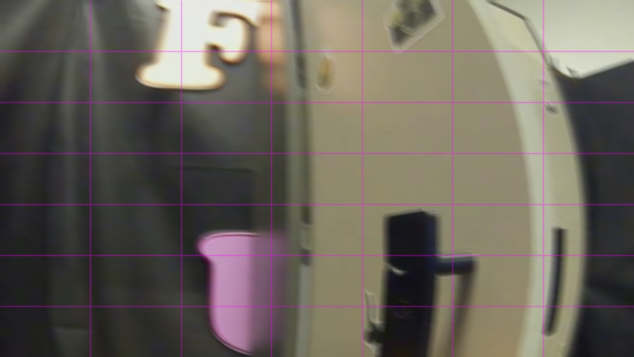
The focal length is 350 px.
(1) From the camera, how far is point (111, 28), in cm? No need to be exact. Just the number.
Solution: 64
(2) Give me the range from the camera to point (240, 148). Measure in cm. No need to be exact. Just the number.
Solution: 68
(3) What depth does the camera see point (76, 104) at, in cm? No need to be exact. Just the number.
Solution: 57
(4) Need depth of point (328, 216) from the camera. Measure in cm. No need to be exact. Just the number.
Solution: 30
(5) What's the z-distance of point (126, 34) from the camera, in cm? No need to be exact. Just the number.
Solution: 65
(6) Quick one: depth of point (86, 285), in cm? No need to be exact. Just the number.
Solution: 50
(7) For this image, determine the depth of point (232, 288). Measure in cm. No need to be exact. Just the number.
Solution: 63
